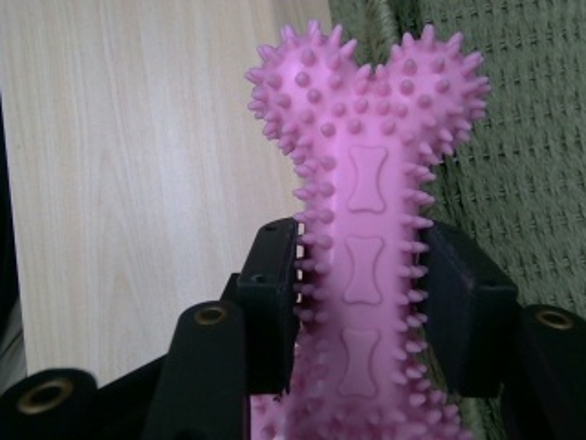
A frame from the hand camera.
1. please estimate depth for the pink spiky bone-shaped toy near (367, 184)
7.9 cm
2. Which of the surface at (238, 360) and the surface at (30, 79) is the camera farther from?
the surface at (30, 79)
3. Can you tell how far the surface at (195, 57) is from the camera?
28.6 cm
4. How far off is the surface at (407, 374) from whoever took this picture?
7.7 cm
5. Is the camera more than 5 cm away from the surface at (374, 292)?
yes
6. Identify whichever of the surface at (184, 79) and the surface at (546, 319) lies farther from the camera.
the surface at (184, 79)
